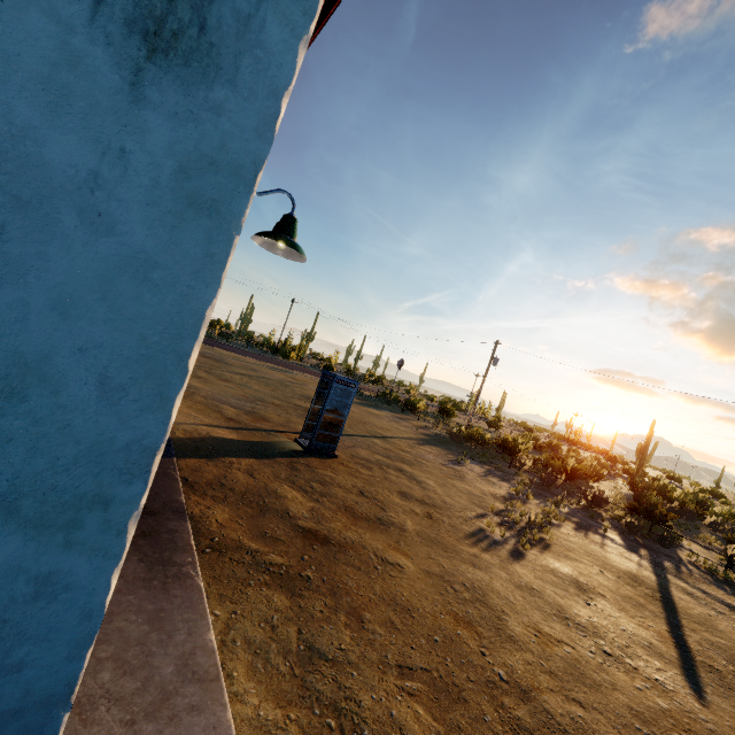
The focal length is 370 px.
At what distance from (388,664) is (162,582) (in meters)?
2.88

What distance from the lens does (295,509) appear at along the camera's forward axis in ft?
25.1

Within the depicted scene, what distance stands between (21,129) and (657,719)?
336 inches

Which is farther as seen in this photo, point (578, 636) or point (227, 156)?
point (578, 636)

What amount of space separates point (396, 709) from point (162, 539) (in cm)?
367

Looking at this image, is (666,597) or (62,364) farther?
(666,597)

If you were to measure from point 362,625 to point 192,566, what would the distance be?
239cm

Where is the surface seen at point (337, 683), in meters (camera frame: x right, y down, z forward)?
(-0.32, 3.36, 3.90)

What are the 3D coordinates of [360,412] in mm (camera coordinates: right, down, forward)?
(-504, 3065, 24828)

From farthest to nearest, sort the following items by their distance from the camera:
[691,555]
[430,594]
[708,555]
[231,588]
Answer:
[708,555] > [691,555] > [430,594] > [231,588]

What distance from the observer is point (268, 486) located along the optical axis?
27.2ft

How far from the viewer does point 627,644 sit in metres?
6.92

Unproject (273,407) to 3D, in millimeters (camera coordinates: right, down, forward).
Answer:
(-4465, 1890, 17531)

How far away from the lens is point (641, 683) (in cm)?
580

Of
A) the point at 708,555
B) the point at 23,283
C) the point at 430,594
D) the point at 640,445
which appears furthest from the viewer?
the point at 640,445

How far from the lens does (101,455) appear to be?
5.14 ft

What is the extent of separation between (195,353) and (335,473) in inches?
385

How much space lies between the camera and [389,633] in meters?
4.93

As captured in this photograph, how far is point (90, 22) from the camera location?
131cm

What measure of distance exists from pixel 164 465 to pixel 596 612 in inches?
377

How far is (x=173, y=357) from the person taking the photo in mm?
1645

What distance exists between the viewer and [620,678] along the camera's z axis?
5.77 meters

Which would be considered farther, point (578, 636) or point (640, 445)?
point (640, 445)
